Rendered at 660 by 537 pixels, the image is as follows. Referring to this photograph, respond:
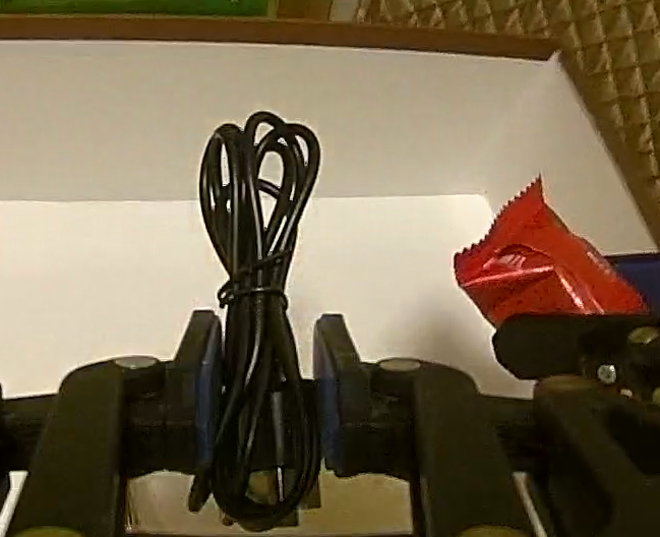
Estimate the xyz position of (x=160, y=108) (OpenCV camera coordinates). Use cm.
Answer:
(-7.9, -7.3, 33.9)

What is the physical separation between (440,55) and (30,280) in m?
0.226

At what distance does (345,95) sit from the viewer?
0.354m

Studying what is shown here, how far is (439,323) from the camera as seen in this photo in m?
0.389

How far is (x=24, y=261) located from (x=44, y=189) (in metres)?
0.041

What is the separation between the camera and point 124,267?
0.368m

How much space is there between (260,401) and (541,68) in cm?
27.7

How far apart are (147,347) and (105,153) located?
0.097m

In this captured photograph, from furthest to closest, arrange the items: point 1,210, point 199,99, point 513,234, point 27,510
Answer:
point 1,210 > point 199,99 > point 513,234 > point 27,510

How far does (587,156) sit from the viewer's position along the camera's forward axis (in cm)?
34.0

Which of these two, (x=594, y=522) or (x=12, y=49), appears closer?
(x=594, y=522)

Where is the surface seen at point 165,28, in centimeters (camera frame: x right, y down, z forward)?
(-7.0, -10.1, 30.5)

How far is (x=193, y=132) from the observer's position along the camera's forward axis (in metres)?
0.357

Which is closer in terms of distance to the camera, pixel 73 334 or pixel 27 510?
pixel 27 510

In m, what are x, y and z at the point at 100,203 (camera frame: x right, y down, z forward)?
(-0.121, -0.032, 0.386)

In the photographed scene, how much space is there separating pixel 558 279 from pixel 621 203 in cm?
14.3

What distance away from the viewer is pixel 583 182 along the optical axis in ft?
1.131

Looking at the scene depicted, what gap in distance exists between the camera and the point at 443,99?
36.8cm

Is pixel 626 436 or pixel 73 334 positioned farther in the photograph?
pixel 73 334

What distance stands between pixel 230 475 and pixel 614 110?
0.701m

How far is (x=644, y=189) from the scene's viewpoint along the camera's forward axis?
31.2 centimetres

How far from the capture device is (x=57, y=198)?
14.90 inches

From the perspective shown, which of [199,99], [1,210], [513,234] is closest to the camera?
[513,234]
